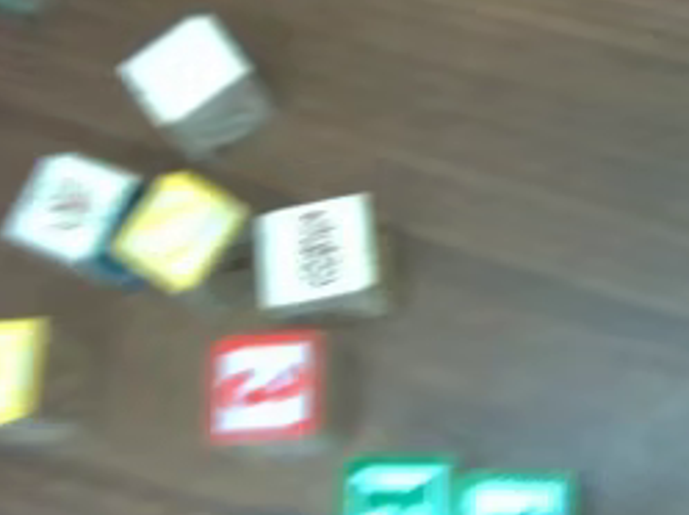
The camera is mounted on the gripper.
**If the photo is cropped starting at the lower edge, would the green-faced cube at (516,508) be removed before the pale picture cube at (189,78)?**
yes

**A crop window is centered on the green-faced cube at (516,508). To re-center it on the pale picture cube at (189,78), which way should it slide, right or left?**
left

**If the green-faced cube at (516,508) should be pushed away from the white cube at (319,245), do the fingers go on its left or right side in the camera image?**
left

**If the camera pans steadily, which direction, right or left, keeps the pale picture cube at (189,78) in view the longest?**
left

